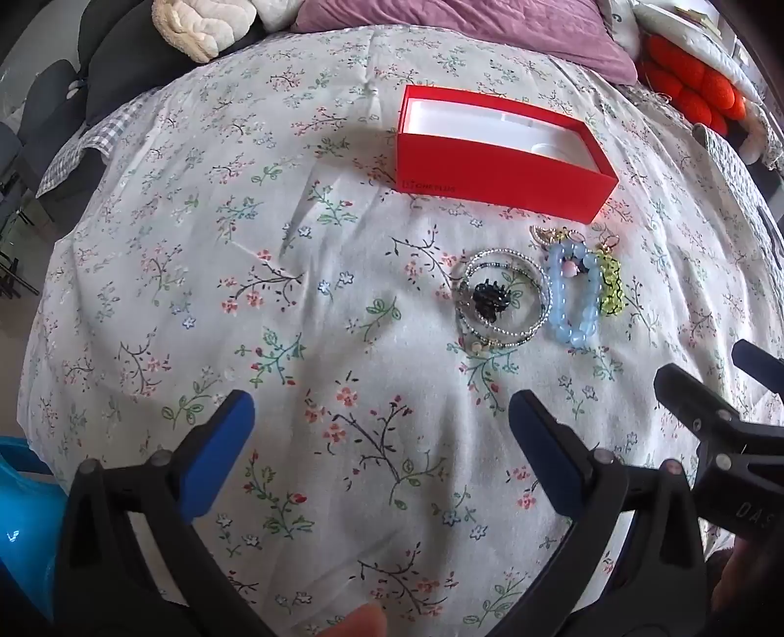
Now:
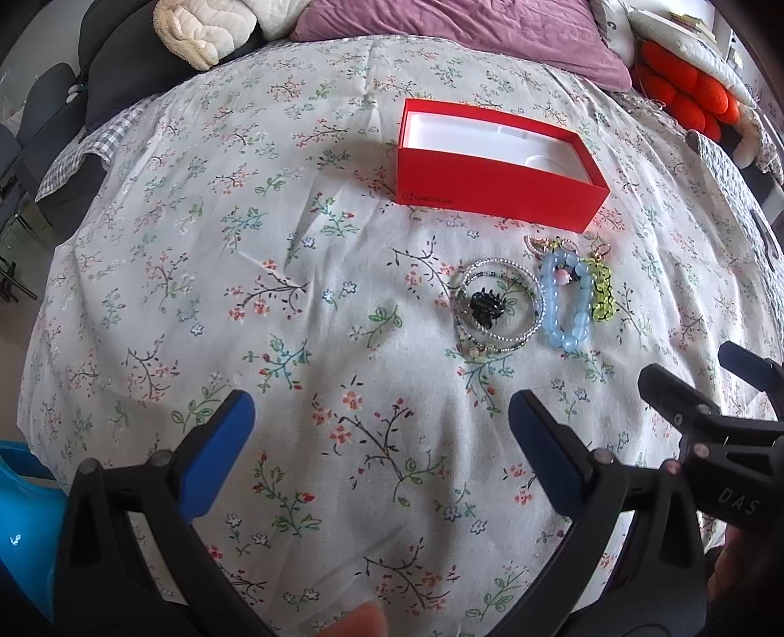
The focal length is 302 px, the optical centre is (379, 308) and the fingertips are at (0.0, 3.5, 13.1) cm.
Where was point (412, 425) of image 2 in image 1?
[411, 423]
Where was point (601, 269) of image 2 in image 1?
[610, 261]
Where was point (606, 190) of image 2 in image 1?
[614, 180]
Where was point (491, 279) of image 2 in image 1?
[495, 270]
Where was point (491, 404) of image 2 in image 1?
[494, 402]
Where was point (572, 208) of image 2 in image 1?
[579, 197]
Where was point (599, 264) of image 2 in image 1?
[607, 256]
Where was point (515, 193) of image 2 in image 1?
[520, 181]
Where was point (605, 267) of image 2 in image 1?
[614, 259]
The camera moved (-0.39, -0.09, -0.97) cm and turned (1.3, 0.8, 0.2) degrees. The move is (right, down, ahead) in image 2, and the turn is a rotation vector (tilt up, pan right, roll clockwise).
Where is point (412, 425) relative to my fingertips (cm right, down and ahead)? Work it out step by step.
Same point in image 1: (411, 423)
Lens distortion: small
Corrected for the turn = (411, 423) rotated by (-1.3, -0.8, -0.2) degrees = (407, 431)
Parallax in y = 431 - 425 = 6 px, too small to triangulate
Estimated depth ~ 15.5 cm
Right of the camera ~ 1.8 cm
Down from the camera ~ 6.3 cm
Offset = (right, down, depth) - fingertips = (1.8, 6.3, 15.5) - (0.0, 3.5, 13.1) = (1.8, 2.8, 2.4) cm
Between the fingers? no
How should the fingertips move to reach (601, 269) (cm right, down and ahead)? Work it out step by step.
Same point in image 1: (610, 261)
Lens distortion: too large to triangulate
Estimated depth ~ 19.7 cm
Right of the camera ~ 18.3 cm
Down from the camera ~ -3.2 cm
Offset = (right, down, depth) - fingertips = (18.3, -3.2, 19.7) - (0.0, 3.5, 13.1) = (18.3, -6.7, 6.6) cm
Between the fingers? no
